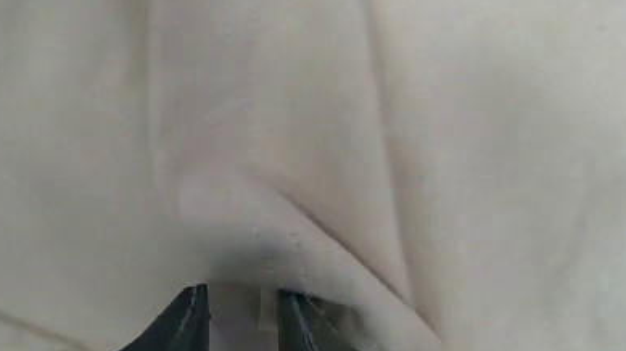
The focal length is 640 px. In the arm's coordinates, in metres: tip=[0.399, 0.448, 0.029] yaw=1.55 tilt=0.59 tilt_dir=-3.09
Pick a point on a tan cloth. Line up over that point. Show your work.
Tan cloth: pixel (53, 78)
Where the gripper would land: (244, 285)
Offset right in the picture ≈ -0.044 m
Offset up in the picture ≈ 0.051 m
Picture right, in the arm's axes = (cos(yaw), sin(yaw)) = (cos(1.55), sin(1.55)) = (0.021, 1.000)
Picture up, in the arm's axes = (-sin(yaw), cos(yaw)) = (-1.000, 0.021)
Move = offset right * picture right + offset up * picture up = -0.044 * (0.021, 1.000) + 0.051 * (-1.000, 0.021) = (-0.052, -0.043) m
Goal = tip + move = (0.399, 0.448) + (-0.052, -0.043) = (0.347, 0.405) m
Length of the move = sqrt((-0.052)^2 + (-0.043)^2) = 0.067 m
Lined up already (within 0.02 m)? 0.067 >= 0.02, so no
